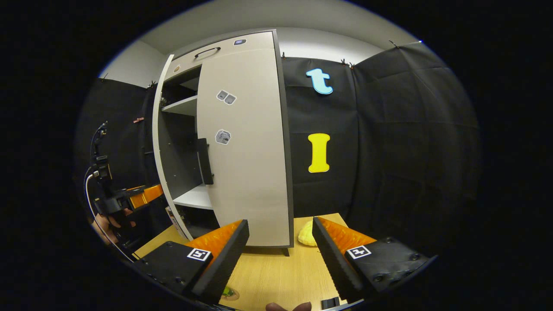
Point (333, 67) has a depth from the camera of thirty-seven inches.
Between point (285, 120) and point (328, 215), the nearer to the camera turns out to be point (285, 120).
Point (220, 174) is at a depth of sixteen inches.
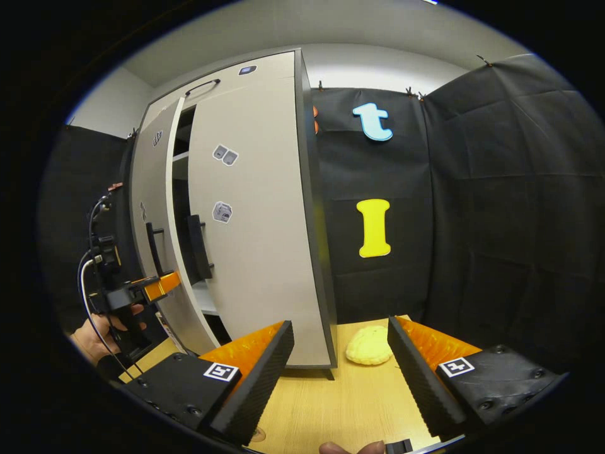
Point (321, 372) has a depth from the camera of twenty inches.
Between point (389, 214) and point (472, 241), the nearer to the camera turns out to be point (472, 241).
Point (246, 128) is at a depth of fifteen inches.
